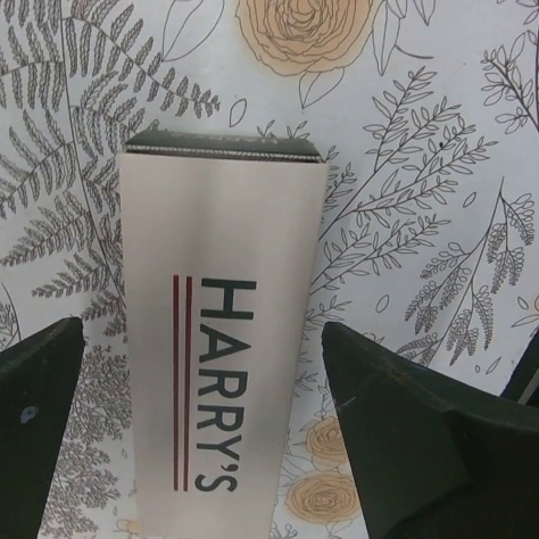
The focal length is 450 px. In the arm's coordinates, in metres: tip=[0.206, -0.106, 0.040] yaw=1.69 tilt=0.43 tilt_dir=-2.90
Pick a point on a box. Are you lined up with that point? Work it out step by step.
Box: pixel (221, 210)
Where the gripper would land: (201, 330)
Offset right in the picture ≈ 0.006 m
Offset up in the picture ≈ 0.044 m
Picture right, in the arm's axes = (cos(yaw), sin(yaw)) = (cos(1.69), sin(1.69)) = (-0.119, 0.993)
Picture up, in the arm's axes = (-sin(yaw), cos(yaw)) = (-0.993, -0.119)
Move = offset right × picture right + offset up × picture up = 0.006 × (-0.119, 0.993) + 0.044 × (-0.993, -0.119) = (-0.044, 0.001) m
New position = tip + move = (0.206, -0.106) + (-0.044, 0.001) = (0.162, -0.105) m
Distance to move = √((-0.044)² + 0.001²) = 0.044 m
Lined up (within 0.02 m)? 0.044 ≥ 0.02, so no
